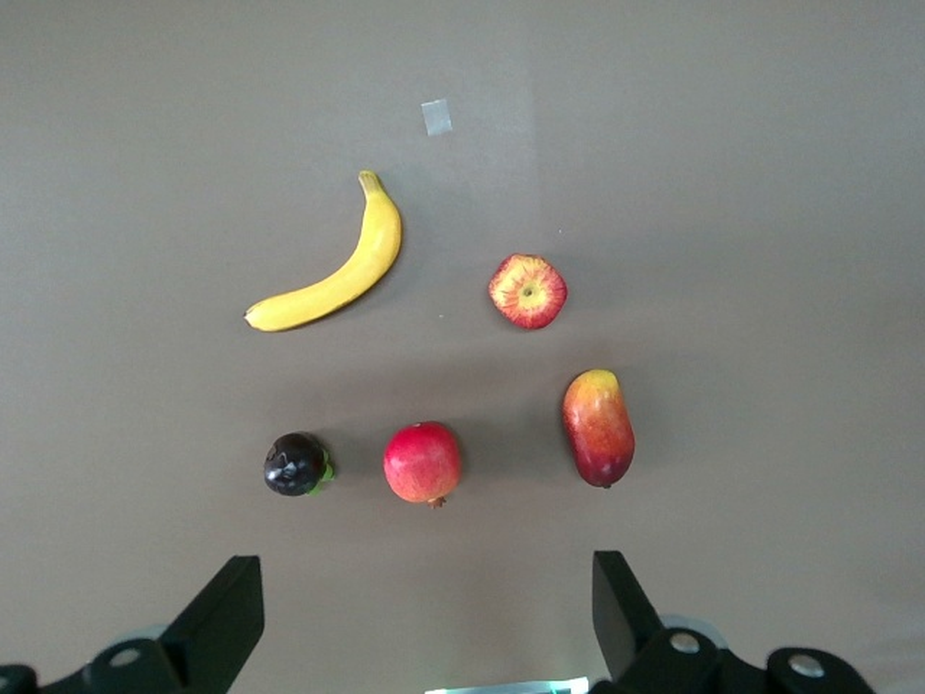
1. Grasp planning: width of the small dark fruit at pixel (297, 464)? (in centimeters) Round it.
6
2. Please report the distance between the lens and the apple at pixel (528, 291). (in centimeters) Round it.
51
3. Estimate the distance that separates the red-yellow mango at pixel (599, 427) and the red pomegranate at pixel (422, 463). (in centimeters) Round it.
17
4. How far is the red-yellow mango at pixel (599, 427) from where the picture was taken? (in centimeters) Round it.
55
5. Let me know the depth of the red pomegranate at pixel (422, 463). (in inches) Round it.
21
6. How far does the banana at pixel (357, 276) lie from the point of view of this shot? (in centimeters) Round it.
53
